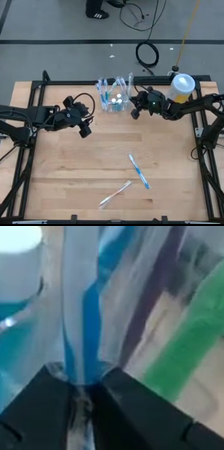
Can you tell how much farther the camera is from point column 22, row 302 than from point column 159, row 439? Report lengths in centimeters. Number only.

7.0

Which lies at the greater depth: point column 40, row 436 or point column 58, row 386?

point column 58, row 386

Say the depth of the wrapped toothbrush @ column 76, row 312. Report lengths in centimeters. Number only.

9.7

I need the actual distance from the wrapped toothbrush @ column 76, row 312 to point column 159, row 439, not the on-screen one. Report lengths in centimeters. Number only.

3.5

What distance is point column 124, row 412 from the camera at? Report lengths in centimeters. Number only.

8.1

